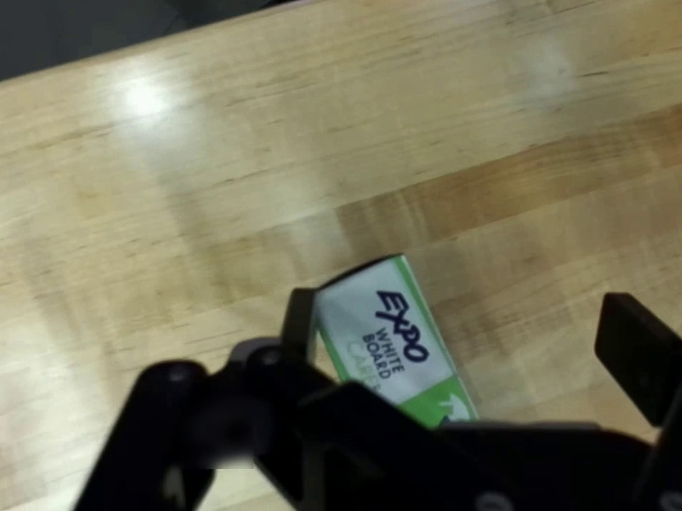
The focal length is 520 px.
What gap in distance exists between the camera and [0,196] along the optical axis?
0.232 metres

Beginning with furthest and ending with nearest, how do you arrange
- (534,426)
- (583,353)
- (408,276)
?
(583,353), (408,276), (534,426)

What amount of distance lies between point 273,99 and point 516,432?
0.603 ft

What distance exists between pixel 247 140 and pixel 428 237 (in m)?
0.091

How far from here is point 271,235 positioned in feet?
0.752

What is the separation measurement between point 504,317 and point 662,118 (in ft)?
0.382

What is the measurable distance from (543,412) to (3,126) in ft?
0.872

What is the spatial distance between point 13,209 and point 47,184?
18 mm

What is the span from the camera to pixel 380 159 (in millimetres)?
231

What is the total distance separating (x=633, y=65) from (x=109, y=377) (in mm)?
270

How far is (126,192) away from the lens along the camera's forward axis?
232 mm

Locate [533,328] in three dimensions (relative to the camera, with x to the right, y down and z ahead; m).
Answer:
(0.084, 0.032, 0.224)

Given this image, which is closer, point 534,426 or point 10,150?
point 534,426

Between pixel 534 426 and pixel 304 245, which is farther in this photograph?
pixel 304 245

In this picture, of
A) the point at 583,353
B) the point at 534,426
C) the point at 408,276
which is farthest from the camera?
the point at 583,353

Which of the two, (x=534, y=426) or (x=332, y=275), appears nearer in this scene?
(x=534, y=426)

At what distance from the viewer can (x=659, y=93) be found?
231 millimetres

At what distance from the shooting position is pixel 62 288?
22.9 centimetres

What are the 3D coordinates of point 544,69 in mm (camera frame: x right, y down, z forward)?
(93, -85, 233)

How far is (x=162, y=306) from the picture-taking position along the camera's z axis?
0.747ft

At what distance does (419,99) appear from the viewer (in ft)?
0.764

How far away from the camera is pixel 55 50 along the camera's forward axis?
1285mm

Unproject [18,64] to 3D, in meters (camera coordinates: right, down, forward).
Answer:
(-0.767, -0.455, 1.283)
